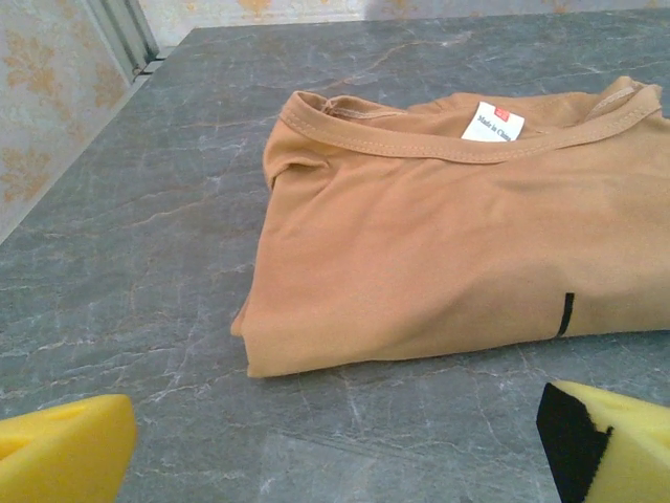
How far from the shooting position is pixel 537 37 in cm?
33.9

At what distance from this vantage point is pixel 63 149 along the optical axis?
38.5 cm

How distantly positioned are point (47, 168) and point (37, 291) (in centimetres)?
19.5

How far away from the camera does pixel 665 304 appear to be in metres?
0.151

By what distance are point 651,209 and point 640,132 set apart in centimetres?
5.7

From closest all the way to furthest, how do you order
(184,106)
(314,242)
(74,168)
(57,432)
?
(57,432) < (314,242) < (74,168) < (184,106)

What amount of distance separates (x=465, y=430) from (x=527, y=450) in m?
0.022

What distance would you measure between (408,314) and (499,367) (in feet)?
0.158

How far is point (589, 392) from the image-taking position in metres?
0.085

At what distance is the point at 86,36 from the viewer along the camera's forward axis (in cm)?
40.7

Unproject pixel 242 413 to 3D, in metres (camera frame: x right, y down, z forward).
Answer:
(-0.037, 0.067, 0.171)

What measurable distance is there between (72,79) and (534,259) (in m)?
0.438

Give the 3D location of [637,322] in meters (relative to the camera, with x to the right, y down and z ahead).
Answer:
(0.118, 0.027, 0.156)

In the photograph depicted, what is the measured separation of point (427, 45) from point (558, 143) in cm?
19.9

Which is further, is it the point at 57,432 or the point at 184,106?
the point at 184,106

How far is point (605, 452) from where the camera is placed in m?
0.074

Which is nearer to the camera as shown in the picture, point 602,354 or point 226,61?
point 602,354

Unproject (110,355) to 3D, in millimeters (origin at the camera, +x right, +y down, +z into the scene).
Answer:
(-106, 50, 197)

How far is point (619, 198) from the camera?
171 mm

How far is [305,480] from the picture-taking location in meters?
0.152

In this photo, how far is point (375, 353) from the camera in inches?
6.52

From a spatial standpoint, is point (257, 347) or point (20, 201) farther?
point (20, 201)

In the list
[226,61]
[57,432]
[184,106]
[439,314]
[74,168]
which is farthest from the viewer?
[226,61]
